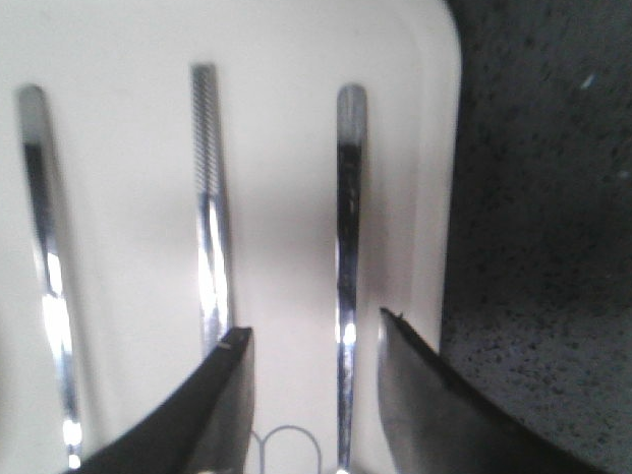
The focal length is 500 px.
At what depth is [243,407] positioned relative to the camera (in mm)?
98

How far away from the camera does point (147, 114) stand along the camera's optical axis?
16.8 centimetres

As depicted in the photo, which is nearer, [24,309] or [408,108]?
[408,108]

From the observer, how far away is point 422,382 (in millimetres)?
87

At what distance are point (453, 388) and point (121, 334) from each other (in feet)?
0.462

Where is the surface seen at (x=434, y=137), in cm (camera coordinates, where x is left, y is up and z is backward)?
(-3.7, 3.1, -15.9)

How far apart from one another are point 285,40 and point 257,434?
0.142 meters

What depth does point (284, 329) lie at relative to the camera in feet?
0.602

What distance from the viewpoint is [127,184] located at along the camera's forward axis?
175 millimetres

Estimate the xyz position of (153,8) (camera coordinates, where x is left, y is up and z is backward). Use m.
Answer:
(0.052, 0.073, -0.159)

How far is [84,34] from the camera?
16.2 centimetres

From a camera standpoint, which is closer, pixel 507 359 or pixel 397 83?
pixel 397 83

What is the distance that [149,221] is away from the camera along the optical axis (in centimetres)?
17.7

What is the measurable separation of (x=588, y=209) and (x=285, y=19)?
117mm

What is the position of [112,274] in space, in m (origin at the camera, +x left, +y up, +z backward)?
(0.074, -0.013, -0.183)

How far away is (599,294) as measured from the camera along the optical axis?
0.571 feet

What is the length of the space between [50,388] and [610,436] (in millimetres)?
209

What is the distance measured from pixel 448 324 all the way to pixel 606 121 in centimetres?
8.4

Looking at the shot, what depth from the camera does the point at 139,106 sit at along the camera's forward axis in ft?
0.550

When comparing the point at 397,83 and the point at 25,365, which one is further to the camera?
the point at 25,365

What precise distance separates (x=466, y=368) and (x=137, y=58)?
156 millimetres
